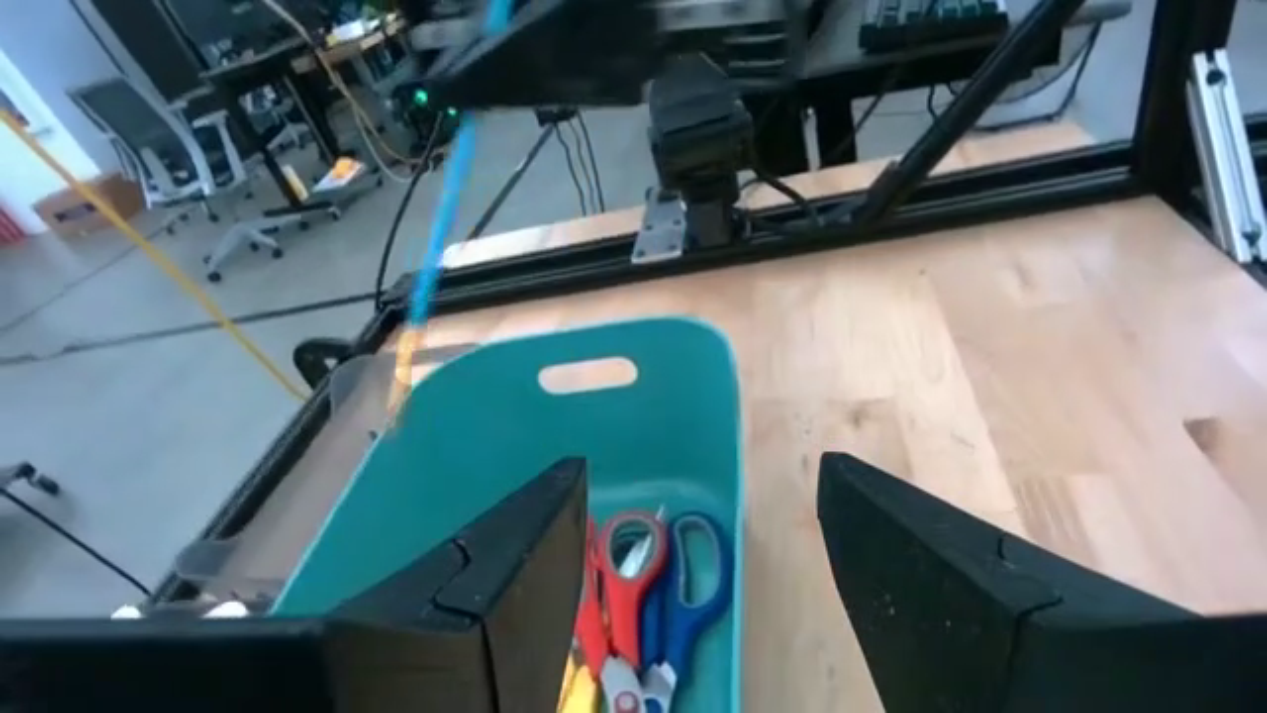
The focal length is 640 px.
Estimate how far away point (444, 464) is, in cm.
37.4
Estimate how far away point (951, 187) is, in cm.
57.4
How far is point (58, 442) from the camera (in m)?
2.68
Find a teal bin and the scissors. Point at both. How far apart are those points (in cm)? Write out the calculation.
Teal bin: pixel (486, 426), depth ~ 39.0 cm
Scissors: pixel (680, 614), depth ~ 32.4 cm
Gap across the image ~ 14.4 cm
Depth gap = 39.0 - 32.4 = 6.6 cm
Straight-line distance = sqrt(gap across the image**2 + depth gap**2) = sqrt(14.4**2 + 6.6**2) = 15.8 cm
